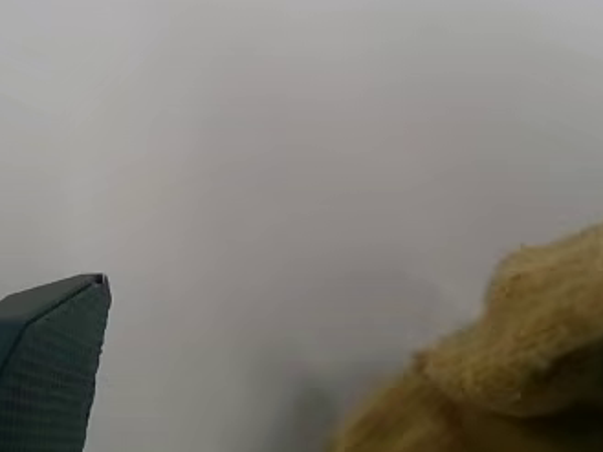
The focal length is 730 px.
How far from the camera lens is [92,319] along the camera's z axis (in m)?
0.095

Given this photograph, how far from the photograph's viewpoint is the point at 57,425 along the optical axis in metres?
0.080

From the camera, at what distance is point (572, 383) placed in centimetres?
8.8

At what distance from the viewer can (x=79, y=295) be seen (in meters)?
0.091

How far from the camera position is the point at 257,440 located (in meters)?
0.133

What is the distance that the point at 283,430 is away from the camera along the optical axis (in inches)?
5.34
